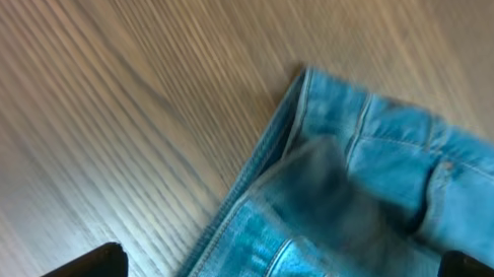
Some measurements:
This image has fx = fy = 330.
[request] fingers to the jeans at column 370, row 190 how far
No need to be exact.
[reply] Approximately 13 cm
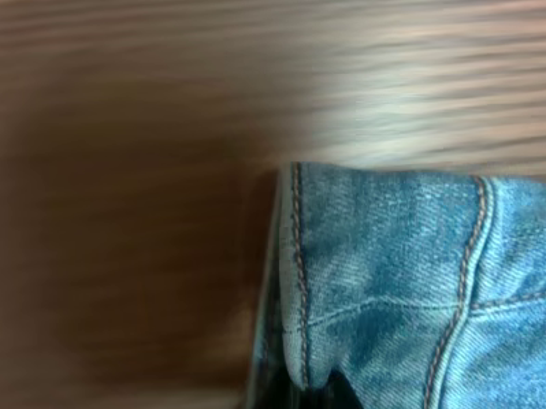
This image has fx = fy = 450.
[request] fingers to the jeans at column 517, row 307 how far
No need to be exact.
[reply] Approximately 5 cm
